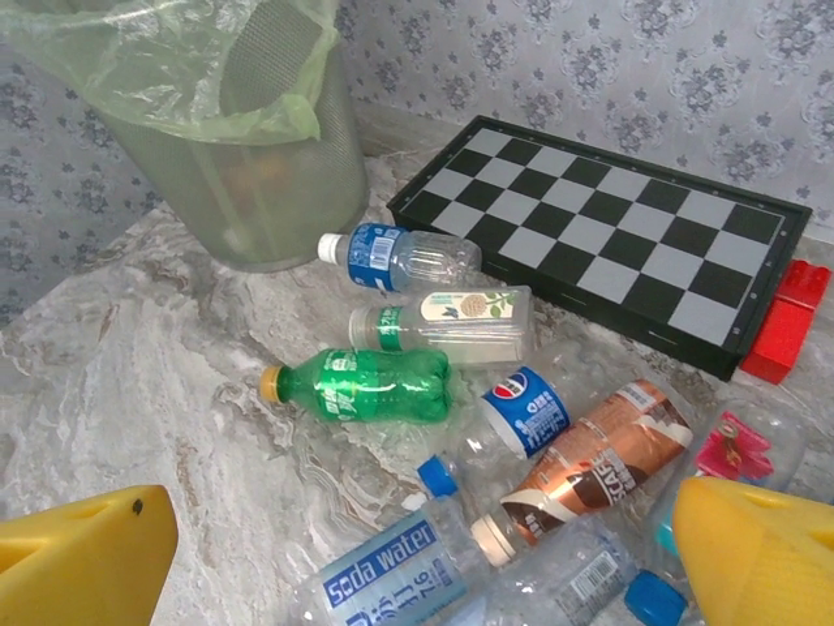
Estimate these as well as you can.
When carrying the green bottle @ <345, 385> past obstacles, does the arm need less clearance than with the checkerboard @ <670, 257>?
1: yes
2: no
1
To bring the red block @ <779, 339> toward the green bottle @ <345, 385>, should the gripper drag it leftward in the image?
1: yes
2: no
1
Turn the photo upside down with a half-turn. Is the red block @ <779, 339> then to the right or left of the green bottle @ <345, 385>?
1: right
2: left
2
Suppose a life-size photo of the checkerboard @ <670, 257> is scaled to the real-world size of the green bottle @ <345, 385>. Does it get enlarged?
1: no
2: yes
1
